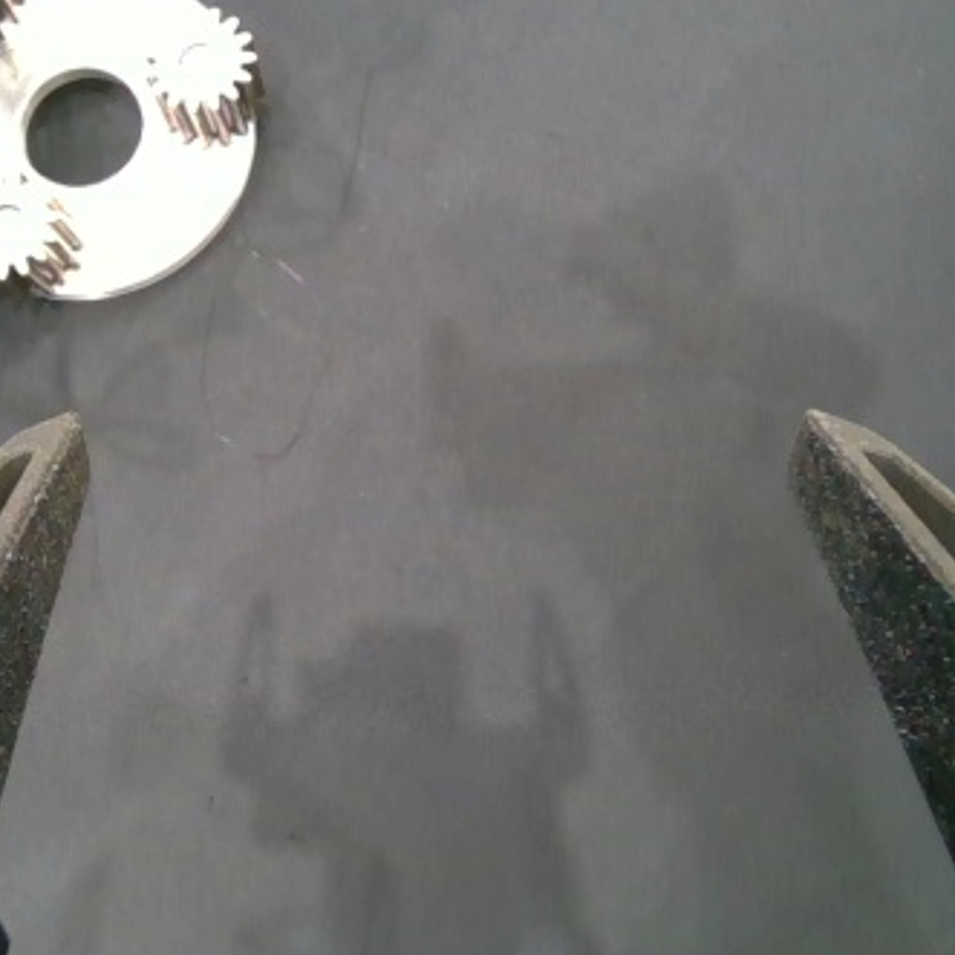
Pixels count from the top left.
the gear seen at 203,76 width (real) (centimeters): 4.2
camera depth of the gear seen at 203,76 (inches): 14.1
